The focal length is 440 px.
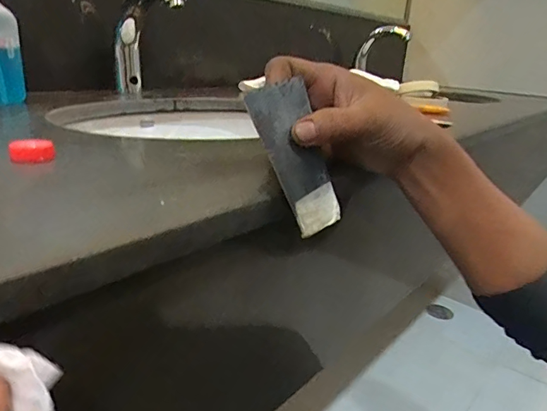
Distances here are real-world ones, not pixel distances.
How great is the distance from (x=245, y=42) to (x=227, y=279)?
2.126ft

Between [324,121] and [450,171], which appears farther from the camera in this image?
[450,171]

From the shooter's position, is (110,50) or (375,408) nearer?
(110,50)

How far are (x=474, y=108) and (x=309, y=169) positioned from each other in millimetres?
1211

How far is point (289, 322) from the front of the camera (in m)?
0.671

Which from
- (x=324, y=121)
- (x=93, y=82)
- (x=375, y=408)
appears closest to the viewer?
(x=324, y=121)

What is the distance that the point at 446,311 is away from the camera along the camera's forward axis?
63.41 inches

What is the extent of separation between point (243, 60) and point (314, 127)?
0.868 m

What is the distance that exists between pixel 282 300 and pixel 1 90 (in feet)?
1.551

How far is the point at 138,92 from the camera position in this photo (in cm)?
75.6

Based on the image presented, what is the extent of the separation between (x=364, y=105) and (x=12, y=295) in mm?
233

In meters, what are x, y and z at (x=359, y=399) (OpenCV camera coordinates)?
(0.235, 0.532, 1.199)

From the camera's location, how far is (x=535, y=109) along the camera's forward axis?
1.396 metres

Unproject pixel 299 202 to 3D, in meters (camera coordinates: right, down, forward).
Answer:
(0.017, -0.002, 0.281)

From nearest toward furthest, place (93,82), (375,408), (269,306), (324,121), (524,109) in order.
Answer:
1. (324,121)
2. (269,306)
3. (93,82)
4. (375,408)
5. (524,109)

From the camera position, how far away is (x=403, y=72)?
161.0 centimetres

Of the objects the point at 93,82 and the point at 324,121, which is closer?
the point at 324,121

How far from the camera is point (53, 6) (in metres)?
0.666

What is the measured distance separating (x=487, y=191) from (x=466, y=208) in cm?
2.1

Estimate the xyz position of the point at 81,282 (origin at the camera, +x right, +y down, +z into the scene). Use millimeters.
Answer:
(-83, 33, 188)

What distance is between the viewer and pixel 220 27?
1.039 meters

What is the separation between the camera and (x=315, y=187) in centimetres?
29.5

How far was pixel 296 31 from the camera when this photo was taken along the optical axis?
3.374 feet
